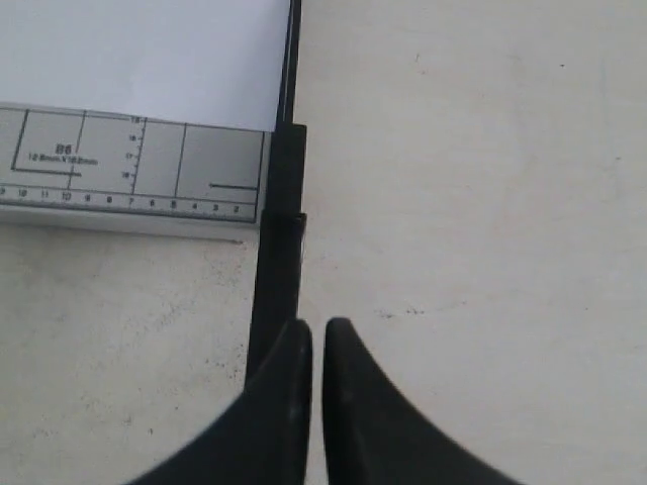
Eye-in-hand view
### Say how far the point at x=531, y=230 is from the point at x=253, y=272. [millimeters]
165mm

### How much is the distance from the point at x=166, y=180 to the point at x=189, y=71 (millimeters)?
63mm

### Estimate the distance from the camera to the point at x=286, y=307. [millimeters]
209mm

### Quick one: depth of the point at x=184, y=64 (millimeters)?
270mm

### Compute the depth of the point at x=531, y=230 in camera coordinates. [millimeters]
298mm

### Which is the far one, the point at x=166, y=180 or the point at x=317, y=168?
the point at x=317, y=168

